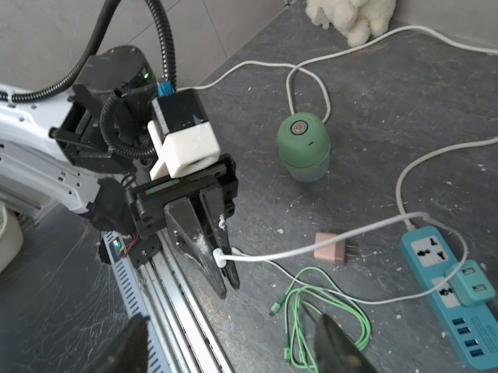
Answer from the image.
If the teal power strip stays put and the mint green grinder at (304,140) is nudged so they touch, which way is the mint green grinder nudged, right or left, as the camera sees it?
right
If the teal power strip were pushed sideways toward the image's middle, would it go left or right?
left
